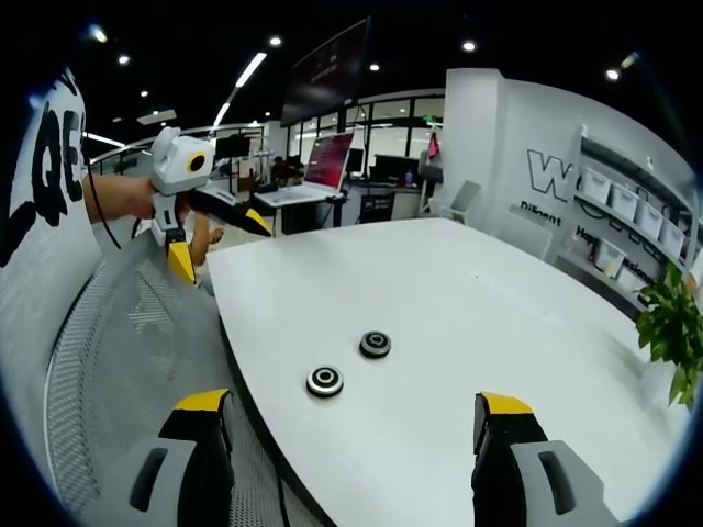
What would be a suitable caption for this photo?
Two small round objects rest on a white table in an office as a hand holds a gripper nearby.
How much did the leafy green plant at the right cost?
The photo can't tell us what the plant cost.
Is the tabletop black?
No, it's white.
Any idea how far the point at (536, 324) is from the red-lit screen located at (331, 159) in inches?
About 33.4 in
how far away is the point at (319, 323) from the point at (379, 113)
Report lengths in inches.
About 167.7 in
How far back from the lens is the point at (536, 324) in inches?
About 16.0 in
